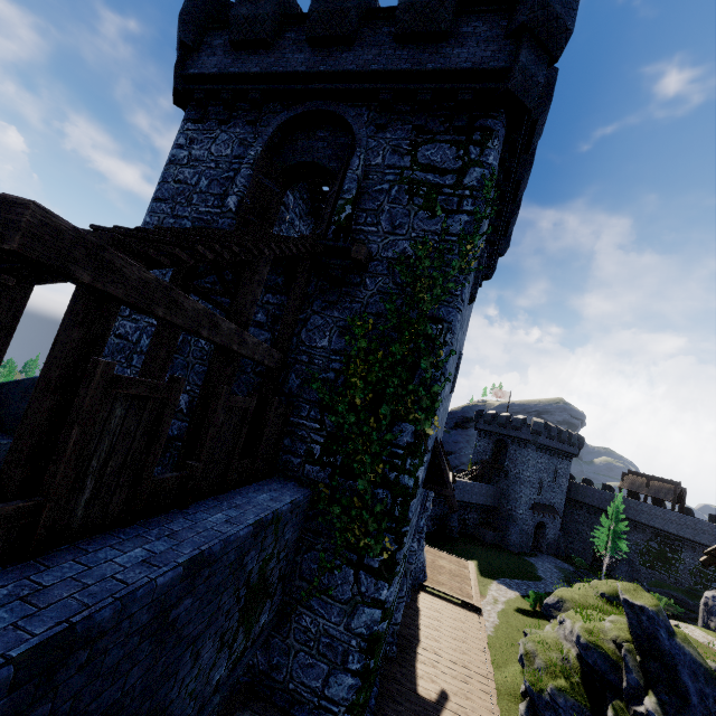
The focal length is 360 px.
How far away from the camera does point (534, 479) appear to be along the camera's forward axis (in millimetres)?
48688

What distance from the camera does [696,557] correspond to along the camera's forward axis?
139ft

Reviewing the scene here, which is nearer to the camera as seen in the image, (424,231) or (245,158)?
(424,231)

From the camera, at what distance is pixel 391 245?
862 centimetres

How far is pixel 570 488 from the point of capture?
55.8 metres

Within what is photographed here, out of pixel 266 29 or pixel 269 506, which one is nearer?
pixel 269 506

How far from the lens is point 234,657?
546cm

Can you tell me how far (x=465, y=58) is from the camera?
28.4ft

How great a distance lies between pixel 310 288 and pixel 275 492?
482cm

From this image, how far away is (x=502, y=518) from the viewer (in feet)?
161

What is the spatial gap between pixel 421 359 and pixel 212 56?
11.4 metres

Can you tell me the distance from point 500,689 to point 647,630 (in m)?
8.02

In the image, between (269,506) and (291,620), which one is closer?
(269,506)

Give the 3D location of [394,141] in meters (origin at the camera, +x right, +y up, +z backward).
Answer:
(0.94, 5.58, -9.23)

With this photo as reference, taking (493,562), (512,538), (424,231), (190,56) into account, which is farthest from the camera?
(512,538)

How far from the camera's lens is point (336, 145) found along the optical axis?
10281 millimetres

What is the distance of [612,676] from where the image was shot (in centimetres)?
1384

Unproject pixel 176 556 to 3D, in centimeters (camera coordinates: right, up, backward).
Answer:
(-183, -200, -360)

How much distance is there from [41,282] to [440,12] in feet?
34.7

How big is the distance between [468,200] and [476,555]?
41.7 m

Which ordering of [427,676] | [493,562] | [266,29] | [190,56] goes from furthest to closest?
[493,562] → [190,56] → [266,29] → [427,676]

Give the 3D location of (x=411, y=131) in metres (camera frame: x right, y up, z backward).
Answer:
(1.36, 5.80, -9.16)

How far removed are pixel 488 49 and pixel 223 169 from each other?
7.55 m
